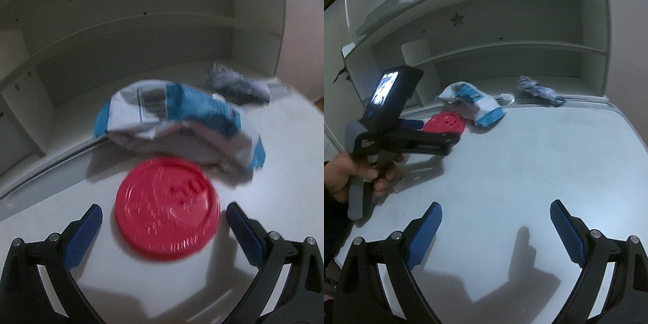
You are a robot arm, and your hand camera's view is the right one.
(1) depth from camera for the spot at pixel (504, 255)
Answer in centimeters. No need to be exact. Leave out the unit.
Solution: 13
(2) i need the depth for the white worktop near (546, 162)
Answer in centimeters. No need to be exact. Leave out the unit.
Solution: 19
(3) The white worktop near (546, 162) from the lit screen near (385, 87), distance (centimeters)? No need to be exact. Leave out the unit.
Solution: 22
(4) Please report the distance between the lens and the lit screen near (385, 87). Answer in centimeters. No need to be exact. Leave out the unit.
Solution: 13
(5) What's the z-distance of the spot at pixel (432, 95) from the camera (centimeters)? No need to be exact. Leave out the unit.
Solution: 43
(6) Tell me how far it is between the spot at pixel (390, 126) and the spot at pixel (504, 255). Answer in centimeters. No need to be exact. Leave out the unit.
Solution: 18
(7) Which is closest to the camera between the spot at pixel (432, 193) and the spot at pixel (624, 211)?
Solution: spot at pixel (624, 211)
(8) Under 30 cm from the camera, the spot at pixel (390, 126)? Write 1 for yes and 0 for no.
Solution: 1
